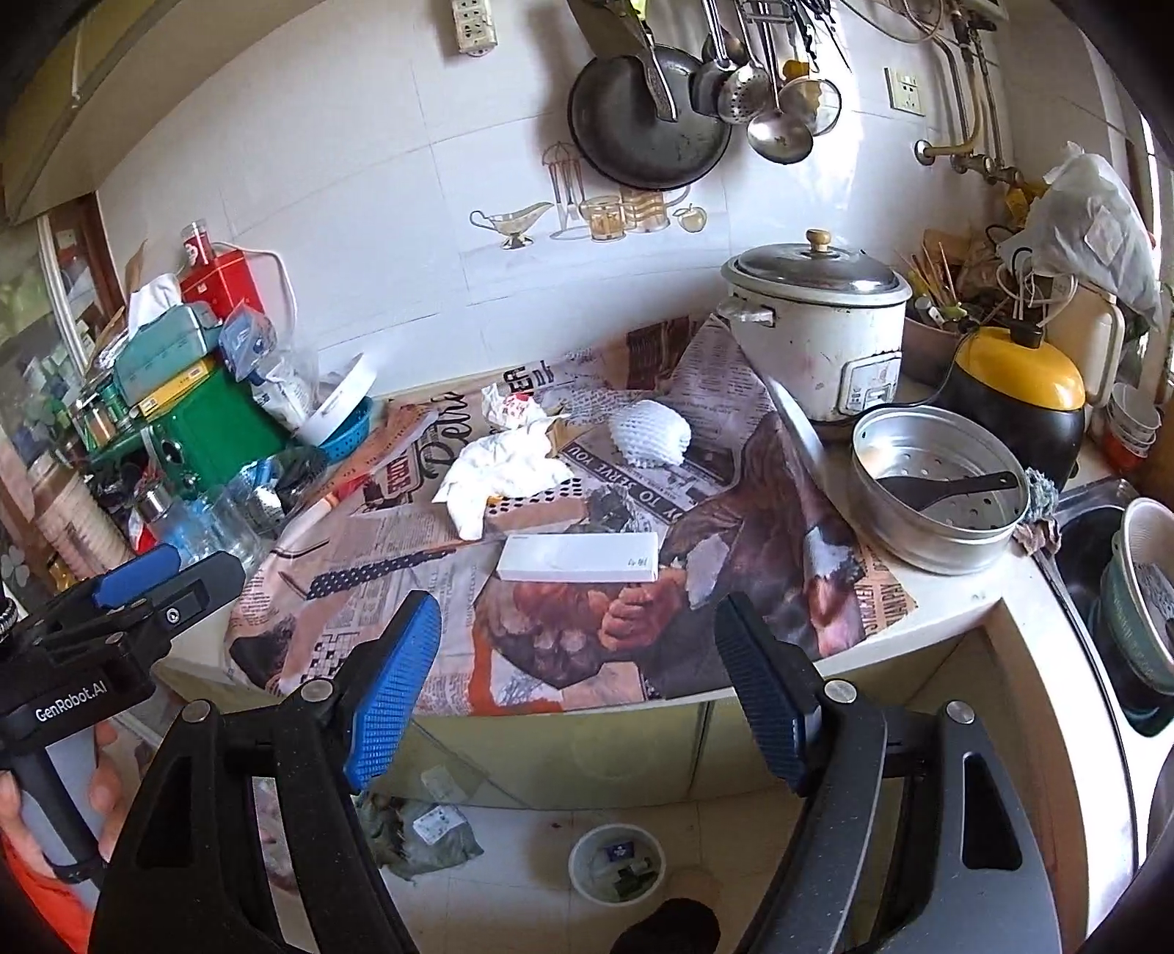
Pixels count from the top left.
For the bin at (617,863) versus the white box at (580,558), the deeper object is the bin.
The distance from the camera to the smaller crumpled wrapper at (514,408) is twenty-one inches.
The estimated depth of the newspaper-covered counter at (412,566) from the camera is nineteen inches.
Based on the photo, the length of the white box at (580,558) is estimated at six inches.
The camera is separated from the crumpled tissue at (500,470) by twenty-one inches.
